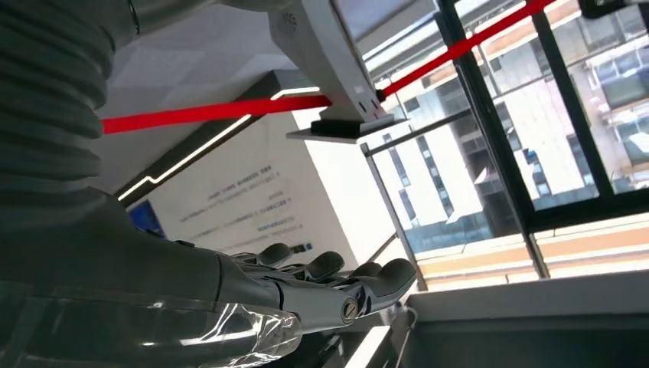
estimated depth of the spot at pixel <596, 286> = 2.74 metres
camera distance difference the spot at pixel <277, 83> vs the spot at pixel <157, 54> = 1.03 metres
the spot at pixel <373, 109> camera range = 1.28 metres
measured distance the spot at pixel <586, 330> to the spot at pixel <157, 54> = 3.98 metres
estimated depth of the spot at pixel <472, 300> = 3.31 metres
